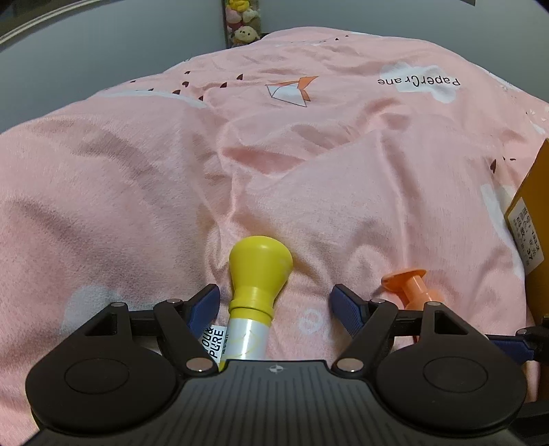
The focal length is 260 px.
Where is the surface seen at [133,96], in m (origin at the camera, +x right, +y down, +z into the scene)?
(-0.106, -0.100, 0.151)

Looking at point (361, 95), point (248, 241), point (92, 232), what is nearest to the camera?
point (92, 232)

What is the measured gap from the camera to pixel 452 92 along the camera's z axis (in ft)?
1.114

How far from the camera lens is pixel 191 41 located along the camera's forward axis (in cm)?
123.4

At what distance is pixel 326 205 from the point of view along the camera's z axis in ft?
0.561

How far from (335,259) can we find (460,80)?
0.488 metres

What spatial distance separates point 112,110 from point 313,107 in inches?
8.23

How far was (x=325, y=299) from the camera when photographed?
0.137 metres

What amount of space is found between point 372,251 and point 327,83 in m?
0.300

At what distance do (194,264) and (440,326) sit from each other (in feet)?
0.409

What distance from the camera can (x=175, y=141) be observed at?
145mm

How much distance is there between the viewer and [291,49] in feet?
1.410

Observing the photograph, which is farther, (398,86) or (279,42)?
(279,42)

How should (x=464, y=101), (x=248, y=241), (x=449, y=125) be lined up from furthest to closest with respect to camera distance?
(x=464, y=101) → (x=449, y=125) → (x=248, y=241)

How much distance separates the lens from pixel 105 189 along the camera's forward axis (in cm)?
10.3

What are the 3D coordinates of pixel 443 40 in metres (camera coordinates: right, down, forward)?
(1.205, -1.354, 1.146)

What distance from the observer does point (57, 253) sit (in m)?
0.072

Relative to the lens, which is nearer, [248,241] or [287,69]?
[248,241]

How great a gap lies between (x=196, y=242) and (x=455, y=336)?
5.26 inches

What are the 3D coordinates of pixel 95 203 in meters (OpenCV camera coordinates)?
(-0.083, -0.012, 0.096)

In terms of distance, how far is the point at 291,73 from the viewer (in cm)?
38.6

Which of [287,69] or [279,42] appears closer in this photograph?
[287,69]

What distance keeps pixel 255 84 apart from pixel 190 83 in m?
0.097
